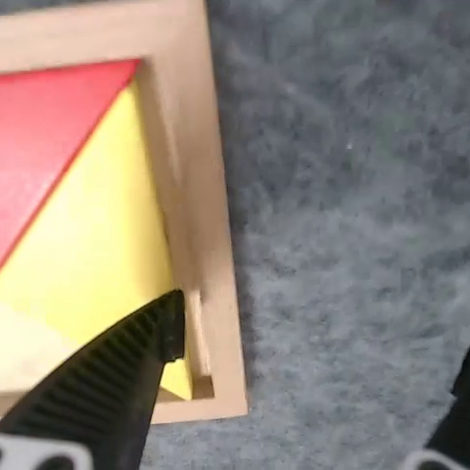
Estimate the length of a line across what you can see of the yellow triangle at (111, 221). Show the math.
Actual size ≈ 3.3 cm
Edge pixels: (58, 185), (168, 260)
Size in pixels = √((168 − 58)² + (260 − 185)²) = 133 px
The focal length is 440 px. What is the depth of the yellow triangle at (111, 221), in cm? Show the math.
Depth = focal length × actual size / size in pixels = 440 × 3.3 / 133 = 10.9 cm
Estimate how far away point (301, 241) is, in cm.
12.2
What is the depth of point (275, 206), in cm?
11.7
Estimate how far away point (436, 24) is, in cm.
9.5
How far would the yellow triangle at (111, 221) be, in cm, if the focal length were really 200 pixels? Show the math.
Depth = focal length × actual size / size in pixels = 200 × 3.3 / 133 = 5.0 cm
